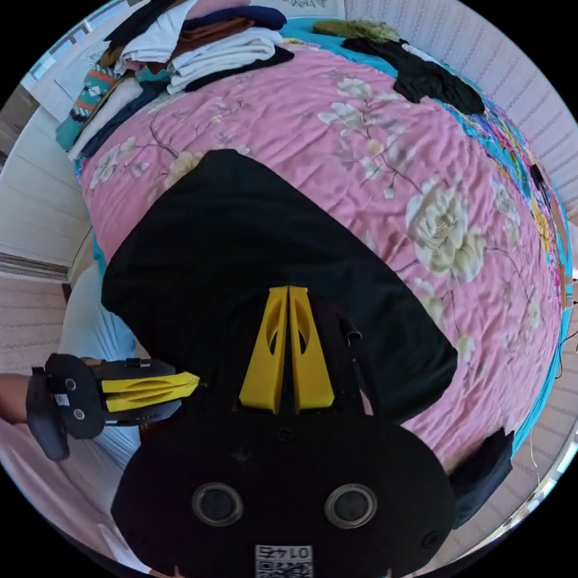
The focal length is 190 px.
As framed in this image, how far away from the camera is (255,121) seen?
0.255 m

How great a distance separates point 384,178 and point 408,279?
0.167 m

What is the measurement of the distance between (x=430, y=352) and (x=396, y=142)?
0.362 metres

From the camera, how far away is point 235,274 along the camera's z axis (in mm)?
215

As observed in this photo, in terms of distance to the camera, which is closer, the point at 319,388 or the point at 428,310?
the point at 319,388

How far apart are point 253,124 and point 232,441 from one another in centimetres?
40.1

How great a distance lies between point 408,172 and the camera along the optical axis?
247mm

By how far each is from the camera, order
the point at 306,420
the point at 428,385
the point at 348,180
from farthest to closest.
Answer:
the point at 348,180, the point at 428,385, the point at 306,420

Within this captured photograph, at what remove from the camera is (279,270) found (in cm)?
21.4

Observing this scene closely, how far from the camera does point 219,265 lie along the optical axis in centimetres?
21.6

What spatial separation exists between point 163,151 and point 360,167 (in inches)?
14.27

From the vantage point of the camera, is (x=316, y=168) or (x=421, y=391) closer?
(x=421, y=391)

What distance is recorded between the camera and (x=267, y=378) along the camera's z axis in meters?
0.066

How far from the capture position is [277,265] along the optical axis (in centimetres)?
21.5

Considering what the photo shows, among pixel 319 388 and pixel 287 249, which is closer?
pixel 319 388

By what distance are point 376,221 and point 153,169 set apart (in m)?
0.397

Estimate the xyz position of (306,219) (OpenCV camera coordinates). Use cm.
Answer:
(2.2, -8.7, 22.3)

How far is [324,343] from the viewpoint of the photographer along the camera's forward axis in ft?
0.259

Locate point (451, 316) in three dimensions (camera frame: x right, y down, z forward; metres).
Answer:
(0.244, 0.041, 0.215)

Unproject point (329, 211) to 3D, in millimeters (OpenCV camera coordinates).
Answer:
(57, -107, 244)

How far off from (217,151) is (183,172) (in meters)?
0.080

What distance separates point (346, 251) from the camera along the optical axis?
217mm

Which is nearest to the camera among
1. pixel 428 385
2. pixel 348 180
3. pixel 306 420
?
pixel 306 420
